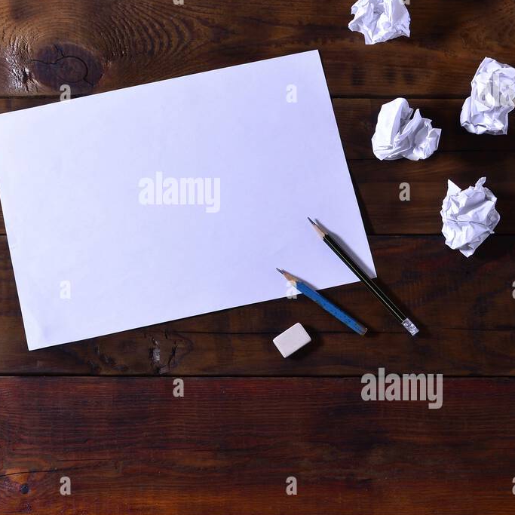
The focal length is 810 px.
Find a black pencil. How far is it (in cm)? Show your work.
Position in the image: (365, 278)
Endpoints: (309, 219), (417, 334)
Size in pixels = √((417 − 309)² + (334 − 219)²) = 158 px
Real size ≈ 13.4 cm
Depth = focal length × real size ÷ size in pixels = 810 × 13.4 ÷ 158 = 68.7 cm
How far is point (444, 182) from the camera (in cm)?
70.1
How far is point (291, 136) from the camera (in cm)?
70.4
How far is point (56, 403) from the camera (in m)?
0.683
